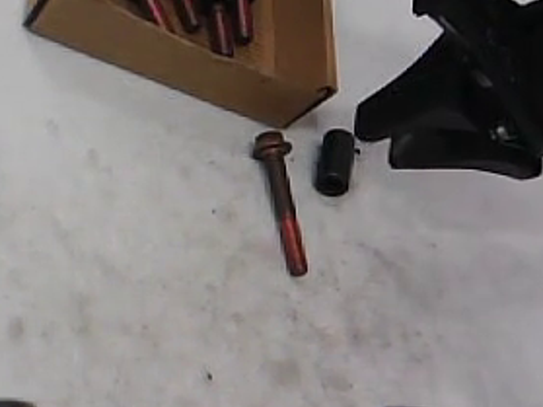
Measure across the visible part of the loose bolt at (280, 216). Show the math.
Real size ≈ 7.2 cm
Edges: (268, 131), (289, 273)
Size in pixels = sqrt((289 - 268)^2 + (273 - 131)^2) = 144 px
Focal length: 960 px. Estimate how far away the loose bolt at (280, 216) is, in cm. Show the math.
Distance from the camera = focal length * real size / size in pixels = 960 * 7.2 / 144 = 48.0 cm
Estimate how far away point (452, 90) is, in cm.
42.5
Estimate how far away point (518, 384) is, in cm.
51.0
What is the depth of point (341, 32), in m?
0.58
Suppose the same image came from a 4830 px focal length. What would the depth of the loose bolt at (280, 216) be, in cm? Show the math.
Distance from the camera = focal length * real size / size in pixels = 4830 * 7.2 / 144 = 241.5 cm
